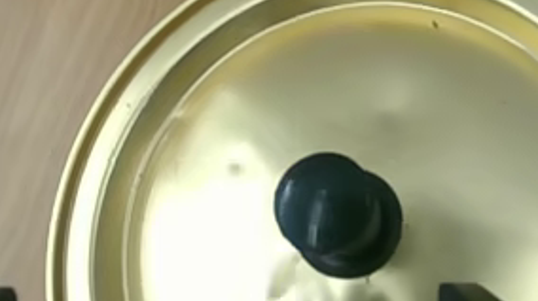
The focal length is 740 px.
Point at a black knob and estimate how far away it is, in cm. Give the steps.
Position in the image: (338, 212)
Opposite edges: (291, 166), (388, 262)
Size in pixels = sqrt((388 - 291)^2 + (262 - 166)^2) = 136 px
True size: about 3.2 cm
Depth = focal length * true size / size in pixels = 740 * 3.2 / 136 = 17.4 cm
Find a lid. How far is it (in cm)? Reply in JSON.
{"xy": [448, 169], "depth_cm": 18.6}
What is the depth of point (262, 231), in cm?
19.0
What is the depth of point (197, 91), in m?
0.212
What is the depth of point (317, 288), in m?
0.181
